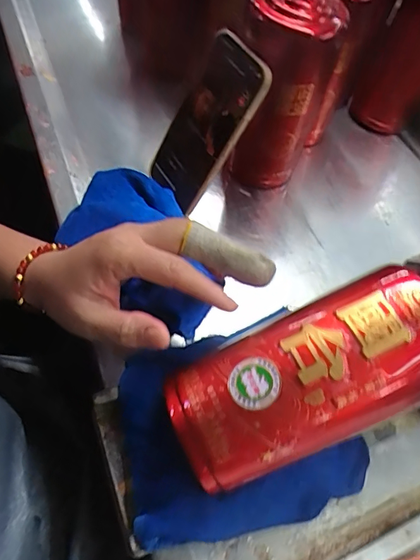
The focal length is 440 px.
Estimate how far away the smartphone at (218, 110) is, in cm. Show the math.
Opposite edges: (253, 52), (177, 205)
Actual size parallel to the image plane ≈ 15.6 cm
Size in pixels = √((253 − 177)² + (205 − 52)²) = 171 px
Distance from the camera = focal length × actual size / size in pixels = 440 × 15.6 / 171 = 40.1 cm
